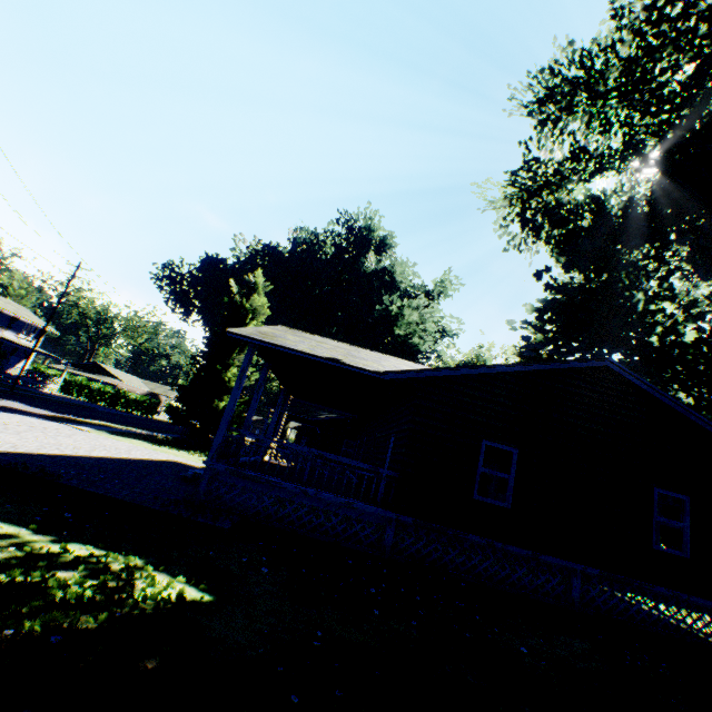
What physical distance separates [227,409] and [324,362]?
116 inches

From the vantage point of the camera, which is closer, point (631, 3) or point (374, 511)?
point (374, 511)

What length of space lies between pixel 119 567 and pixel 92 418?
26.0m

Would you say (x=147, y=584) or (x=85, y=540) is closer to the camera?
(x=147, y=584)

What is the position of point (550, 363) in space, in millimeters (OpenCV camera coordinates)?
(5504, 205, 10094)

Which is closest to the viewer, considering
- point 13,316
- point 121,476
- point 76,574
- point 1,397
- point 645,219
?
point 76,574

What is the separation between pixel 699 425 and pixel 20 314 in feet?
207

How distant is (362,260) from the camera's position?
185 ft

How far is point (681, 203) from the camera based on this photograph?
518 inches

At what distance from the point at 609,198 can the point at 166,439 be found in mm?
28767

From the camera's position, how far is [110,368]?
228ft

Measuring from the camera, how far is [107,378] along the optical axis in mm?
64938

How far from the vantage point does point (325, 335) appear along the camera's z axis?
4344cm

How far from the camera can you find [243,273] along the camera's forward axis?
52656 mm

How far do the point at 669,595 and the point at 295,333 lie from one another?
13783 millimetres

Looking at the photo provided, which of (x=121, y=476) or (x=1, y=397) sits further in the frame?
(x=1, y=397)

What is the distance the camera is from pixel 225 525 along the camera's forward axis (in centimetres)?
791

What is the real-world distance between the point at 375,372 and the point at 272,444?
10680mm

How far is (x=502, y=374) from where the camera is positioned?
1054cm

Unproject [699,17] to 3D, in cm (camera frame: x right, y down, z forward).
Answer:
(1164, -1149, 1208)

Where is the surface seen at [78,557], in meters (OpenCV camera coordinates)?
(-3.58, 2.61, 4.60)

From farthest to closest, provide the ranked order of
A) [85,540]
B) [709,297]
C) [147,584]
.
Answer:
[709,297] → [85,540] → [147,584]

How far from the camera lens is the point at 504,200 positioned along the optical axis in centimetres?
2128
